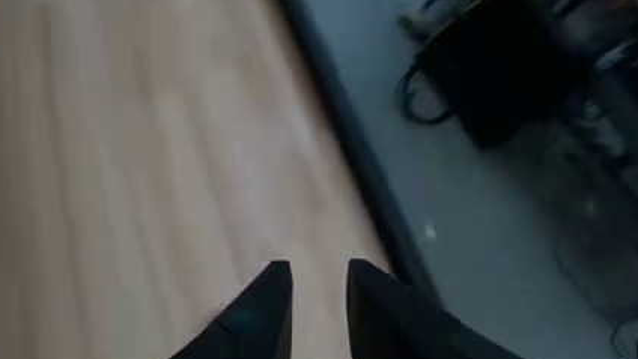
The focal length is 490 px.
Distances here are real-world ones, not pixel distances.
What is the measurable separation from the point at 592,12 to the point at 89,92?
293.2 cm

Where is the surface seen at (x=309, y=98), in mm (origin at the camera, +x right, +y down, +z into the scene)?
(-9, -70, 429)

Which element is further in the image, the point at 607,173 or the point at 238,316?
the point at 607,173

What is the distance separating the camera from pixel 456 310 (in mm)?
1696

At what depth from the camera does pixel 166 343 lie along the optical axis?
0.801 feet

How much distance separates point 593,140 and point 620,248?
2.101ft

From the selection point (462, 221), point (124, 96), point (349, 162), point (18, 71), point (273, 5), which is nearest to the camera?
point (18, 71)

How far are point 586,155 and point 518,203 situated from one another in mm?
613

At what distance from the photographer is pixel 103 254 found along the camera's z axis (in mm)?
248

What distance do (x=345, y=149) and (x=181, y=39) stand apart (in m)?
0.157

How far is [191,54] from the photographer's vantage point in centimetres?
37.1

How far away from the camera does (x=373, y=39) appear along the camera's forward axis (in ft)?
7.762

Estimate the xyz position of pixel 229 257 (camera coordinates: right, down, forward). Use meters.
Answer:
(-0.055, 0.048, 0.295)

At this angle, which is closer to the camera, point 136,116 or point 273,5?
point 136,116

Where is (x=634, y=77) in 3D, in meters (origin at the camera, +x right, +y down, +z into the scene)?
(1.366, -0.443, 2.264)

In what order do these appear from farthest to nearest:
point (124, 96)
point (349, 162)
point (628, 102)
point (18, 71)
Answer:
point (628, 102) → point (349, 162) → point (124, 96) → point (18, 71)

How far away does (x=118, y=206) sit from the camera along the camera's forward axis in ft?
0.879

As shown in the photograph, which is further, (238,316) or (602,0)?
(602,0)

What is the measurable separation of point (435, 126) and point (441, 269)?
75.3 centimetres

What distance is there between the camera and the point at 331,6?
2.297 meters

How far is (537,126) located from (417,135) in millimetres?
945

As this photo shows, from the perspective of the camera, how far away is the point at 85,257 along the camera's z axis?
0.793 ft

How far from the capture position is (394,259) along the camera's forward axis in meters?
0.371
